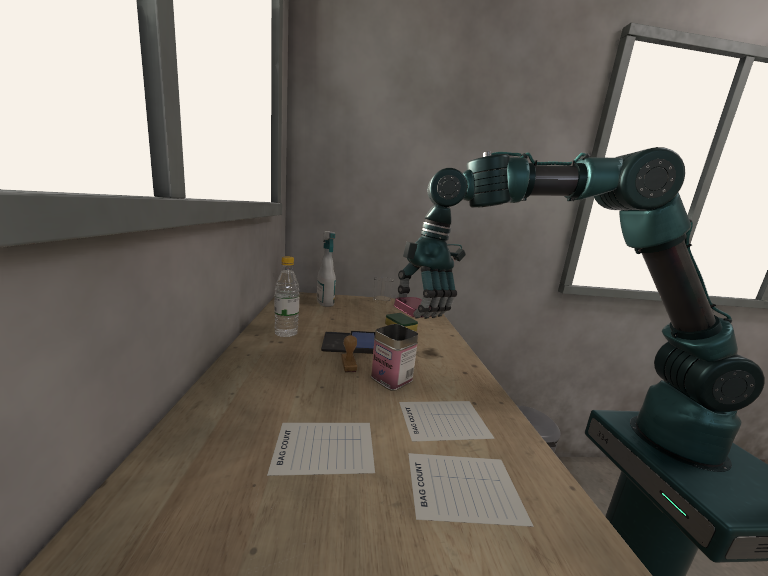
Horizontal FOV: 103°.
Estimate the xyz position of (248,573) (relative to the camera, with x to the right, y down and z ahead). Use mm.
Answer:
(-135, 285, 305)

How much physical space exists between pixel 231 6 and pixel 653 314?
2.043 m

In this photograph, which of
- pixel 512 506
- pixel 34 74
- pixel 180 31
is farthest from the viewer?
pixel 180 31

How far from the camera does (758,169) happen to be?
4.543 ft

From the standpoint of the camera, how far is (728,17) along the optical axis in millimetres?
1223

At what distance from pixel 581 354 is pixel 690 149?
3.379 ft

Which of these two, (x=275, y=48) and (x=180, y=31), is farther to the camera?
(x=275, y=48)

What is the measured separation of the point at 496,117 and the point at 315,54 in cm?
74.4

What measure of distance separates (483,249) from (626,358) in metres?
1.010

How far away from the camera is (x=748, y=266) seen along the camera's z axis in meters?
1.509

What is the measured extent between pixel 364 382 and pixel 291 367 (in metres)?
0.171

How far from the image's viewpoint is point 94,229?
301 mm

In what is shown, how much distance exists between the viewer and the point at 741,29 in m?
1.239

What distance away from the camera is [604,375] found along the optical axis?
5.313 feet

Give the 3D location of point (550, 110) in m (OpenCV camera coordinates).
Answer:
(0.686, -0.731, 1.257)

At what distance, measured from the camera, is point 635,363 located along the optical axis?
1.616 m

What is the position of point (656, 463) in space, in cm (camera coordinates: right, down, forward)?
(57.1, 36.8, 64.0)

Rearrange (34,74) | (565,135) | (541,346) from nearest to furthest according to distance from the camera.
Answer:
(34,74) → (565,135) → (541,346)

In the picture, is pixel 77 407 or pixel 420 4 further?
pixel 420 4

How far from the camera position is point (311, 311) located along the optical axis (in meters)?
1.051

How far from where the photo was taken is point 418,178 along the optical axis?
4.209 ft

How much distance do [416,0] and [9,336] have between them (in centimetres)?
146.1

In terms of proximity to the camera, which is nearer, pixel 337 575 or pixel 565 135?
pixel 337 575
